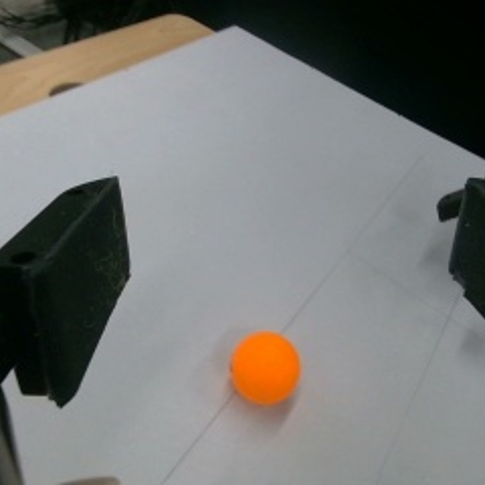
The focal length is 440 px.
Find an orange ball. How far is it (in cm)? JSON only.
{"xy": [263, 362], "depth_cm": 23.5}
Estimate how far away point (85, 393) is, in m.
0.24
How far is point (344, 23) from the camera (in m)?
1.17
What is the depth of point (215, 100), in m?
0.47
